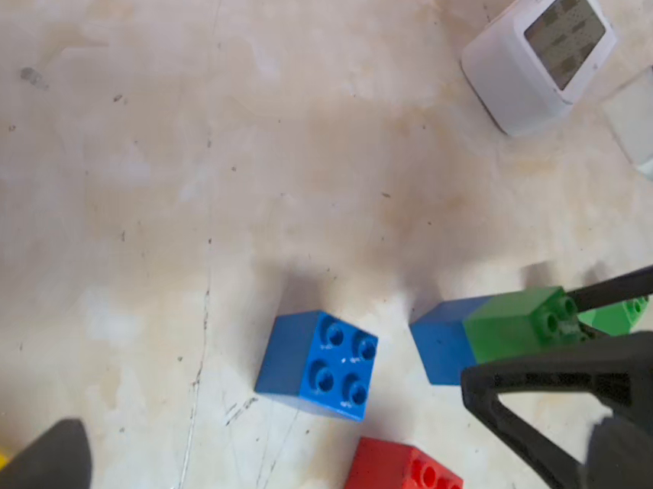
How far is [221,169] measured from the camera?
240 millimetres

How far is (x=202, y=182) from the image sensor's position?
0.771 ft

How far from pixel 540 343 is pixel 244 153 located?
0.155 metres

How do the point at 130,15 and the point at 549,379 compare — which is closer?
the point at 549,379

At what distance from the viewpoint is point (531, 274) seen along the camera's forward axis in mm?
355

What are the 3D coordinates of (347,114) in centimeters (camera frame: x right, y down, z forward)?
(1.2, -7.1, 28.8)

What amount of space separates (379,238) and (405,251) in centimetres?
1.9

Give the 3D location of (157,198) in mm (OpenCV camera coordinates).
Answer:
(-73, -20, 222)

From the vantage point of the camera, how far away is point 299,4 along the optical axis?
11.08 inches

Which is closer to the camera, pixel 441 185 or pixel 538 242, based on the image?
pixel 441 185

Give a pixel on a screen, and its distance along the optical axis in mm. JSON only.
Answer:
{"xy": [541, 52], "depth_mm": 328}

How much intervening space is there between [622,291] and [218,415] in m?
0.185

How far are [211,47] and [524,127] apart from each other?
0.222 m

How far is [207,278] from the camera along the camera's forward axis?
23.0 centimetres

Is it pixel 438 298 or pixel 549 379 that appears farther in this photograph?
pixel 438 298

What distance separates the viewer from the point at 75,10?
0.700 feet

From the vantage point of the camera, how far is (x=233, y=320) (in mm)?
234

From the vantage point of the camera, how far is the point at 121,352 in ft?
0.681
